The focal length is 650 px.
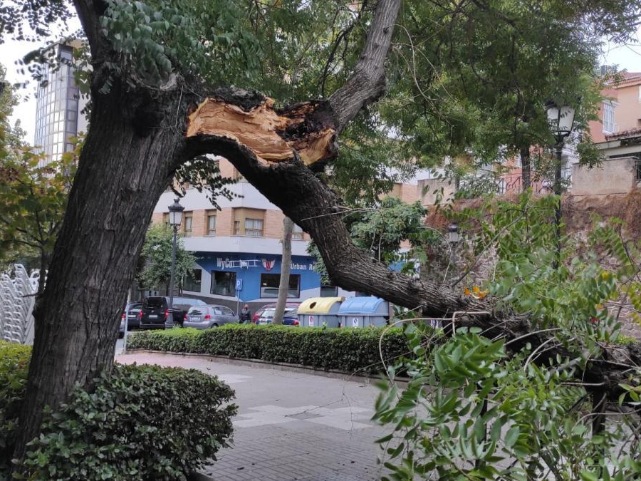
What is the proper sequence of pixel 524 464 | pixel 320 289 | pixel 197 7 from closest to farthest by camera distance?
pixel 524 464
pixel 197 7
pixel 320 289

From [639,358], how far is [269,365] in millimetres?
11744

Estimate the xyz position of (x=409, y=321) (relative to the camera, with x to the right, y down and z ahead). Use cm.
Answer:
(41, 37, 298)

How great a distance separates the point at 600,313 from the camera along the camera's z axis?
279 cm

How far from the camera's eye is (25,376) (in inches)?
211

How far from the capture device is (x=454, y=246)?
4.51 meters

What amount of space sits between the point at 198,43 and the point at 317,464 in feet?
13.4

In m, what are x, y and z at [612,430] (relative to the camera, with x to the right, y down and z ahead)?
(1.25, 0.82, 2.80)

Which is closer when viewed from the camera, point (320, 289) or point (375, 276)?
point (375, 276)

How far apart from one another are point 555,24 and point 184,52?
5.92m

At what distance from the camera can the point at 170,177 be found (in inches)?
203

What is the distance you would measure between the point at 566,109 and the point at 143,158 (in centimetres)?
714

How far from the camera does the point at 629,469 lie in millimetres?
2155

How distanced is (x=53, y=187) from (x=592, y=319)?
17.1 feet

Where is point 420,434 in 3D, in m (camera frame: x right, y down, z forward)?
(0.35, 0.67, 2.25)

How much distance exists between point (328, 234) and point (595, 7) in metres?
6.26

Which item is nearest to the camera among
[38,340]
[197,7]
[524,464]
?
[524,464]

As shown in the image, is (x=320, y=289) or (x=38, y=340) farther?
(x=320, y=289)

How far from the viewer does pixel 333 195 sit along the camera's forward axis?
195 inches

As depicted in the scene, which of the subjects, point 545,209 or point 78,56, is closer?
point 545,209

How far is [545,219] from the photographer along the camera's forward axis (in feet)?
12.8

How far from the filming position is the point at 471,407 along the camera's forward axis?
2.06m

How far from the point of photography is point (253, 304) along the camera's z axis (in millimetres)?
37187
